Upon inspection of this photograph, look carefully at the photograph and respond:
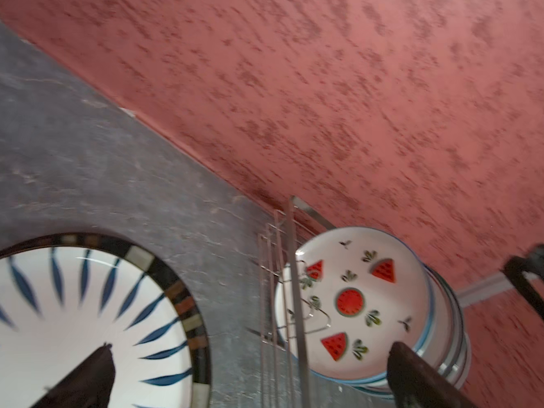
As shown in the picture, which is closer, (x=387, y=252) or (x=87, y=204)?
(x=87, y=204)

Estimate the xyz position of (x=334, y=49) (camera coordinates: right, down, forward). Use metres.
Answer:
(0.092, -0.218, 0.424)

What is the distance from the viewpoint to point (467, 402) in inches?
2.85

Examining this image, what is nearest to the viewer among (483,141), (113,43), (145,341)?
(145,341)

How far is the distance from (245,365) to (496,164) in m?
0.579

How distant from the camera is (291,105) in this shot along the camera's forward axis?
0.476 m

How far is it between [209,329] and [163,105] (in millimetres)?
352

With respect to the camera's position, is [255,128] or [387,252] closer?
[387,252]

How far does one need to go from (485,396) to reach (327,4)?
912mm

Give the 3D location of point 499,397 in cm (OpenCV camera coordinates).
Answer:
(54.9, 43.9, 72.1)

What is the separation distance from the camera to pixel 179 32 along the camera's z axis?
400 mm

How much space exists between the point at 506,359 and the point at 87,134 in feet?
3.376

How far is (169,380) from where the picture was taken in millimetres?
248

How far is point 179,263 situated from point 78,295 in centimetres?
13.6

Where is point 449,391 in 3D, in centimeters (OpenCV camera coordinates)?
(4.5, 4.5, 7.5)

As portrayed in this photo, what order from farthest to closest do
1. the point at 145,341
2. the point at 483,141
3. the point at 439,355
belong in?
1. the point at 483,141
2. the point at 439,355
3. the point at 145,341

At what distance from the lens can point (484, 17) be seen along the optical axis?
407 millimetres

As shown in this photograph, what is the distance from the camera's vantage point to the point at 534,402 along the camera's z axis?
677mm

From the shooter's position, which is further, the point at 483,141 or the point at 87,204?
the point at 483,141

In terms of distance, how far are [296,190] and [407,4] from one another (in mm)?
335

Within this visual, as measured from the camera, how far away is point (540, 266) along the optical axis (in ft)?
0.655

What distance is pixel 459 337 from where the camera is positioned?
36.6 centimetres

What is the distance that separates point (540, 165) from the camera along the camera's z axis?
1.895 ft
